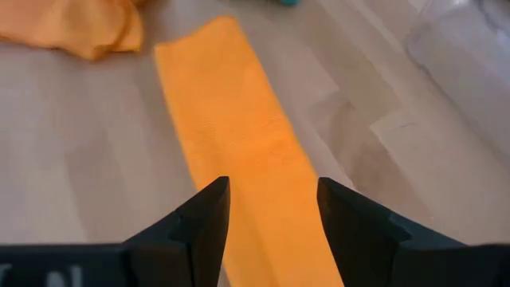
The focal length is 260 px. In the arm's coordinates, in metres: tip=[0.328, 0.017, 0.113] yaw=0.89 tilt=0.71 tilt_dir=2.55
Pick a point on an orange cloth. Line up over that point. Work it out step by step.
Orange cloth: pixel (240, 143)
Where the gripper would land: (277, 214)
Gap right in the picture ≈ -0.034 m
Gap up in the picture ≈ 0.064 m
Picture right, in the arm's axes = (cos(yaw), sin(yaw)) = (cos(0.89), sin(0.89)) = (0.629, 0.777)
Picture up, in the arm's axes = (-sin(yaw), cos(yaw)) = (-0.777, 0.629)
Move = gap right × picture right + gap up × picture up = -0.034 × (0.629, 0.777) + 0.064 × (-0.777, 0.629) = (-0.071, 0.014) m
Target = tip + move = (0.328, 0.017) + (-0.071, 0.014) = (0.257, 0.031) m
Distance to move = √((-0.071)² + 0.014²) = 0.072 m
Lined up before moving (within 0.02 m)? 0.072 ≥ 0.02, so no
